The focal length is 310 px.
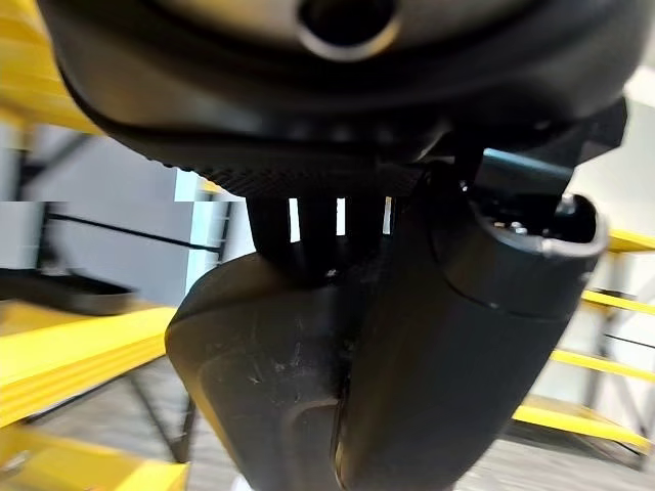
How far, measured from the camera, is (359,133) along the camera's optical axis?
2.32 inches

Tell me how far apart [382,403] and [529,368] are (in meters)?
0.04

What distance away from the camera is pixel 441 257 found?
0.224 feet

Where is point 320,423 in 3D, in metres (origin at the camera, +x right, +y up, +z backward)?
(-0.007, -0.060, -0.113)

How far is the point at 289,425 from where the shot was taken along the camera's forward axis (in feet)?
0.37

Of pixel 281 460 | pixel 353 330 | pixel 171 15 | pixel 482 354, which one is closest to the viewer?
pixel 171 15

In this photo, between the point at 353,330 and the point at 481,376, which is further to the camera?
the point at 353,330

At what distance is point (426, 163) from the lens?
2.72 inches

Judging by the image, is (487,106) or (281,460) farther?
(281,460)

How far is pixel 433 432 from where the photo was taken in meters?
0.08

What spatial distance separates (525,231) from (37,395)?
0.46m

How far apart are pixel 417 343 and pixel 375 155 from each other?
0.04m

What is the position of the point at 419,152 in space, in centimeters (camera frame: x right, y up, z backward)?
(1.6, 2.1, -6.1)

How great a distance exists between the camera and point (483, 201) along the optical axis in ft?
0.20

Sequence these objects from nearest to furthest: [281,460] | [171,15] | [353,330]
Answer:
1. [171,15]
2. [353,330]
3. [281,460]

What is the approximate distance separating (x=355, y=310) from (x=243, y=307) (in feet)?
0.12

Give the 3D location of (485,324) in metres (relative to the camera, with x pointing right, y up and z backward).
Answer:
(0.032, -0.015, -0.068)

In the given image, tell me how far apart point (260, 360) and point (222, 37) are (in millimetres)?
88

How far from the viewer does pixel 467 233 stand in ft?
0.21

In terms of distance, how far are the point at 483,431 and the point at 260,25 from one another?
0.10 meters

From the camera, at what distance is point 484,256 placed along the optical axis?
2.45 inches

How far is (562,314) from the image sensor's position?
67 millimetres

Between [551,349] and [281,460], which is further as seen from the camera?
[281,460]
